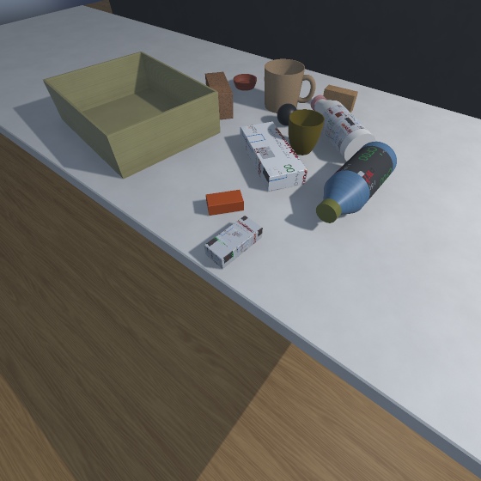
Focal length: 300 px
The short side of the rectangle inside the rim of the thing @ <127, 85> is 197 mm.
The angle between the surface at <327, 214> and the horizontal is 90°.
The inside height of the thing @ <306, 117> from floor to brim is 55 mm.
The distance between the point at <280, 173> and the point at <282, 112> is 179 mm.
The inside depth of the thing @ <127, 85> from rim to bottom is 74 mm.
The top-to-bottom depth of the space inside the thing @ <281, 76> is 68 mm.
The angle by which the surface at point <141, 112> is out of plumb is 90°.
